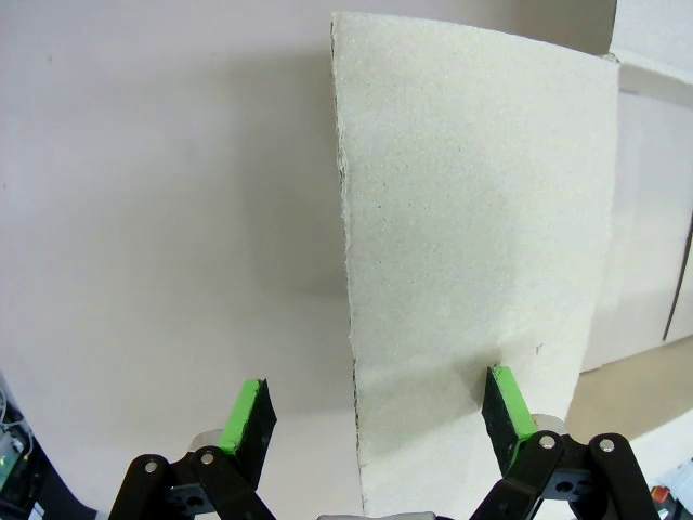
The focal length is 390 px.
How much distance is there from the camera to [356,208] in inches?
4.73

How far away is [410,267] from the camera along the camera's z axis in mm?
125

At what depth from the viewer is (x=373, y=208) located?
0.391 ft

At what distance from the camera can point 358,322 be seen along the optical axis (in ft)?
0.429

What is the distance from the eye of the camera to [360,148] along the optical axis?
0.374 ft
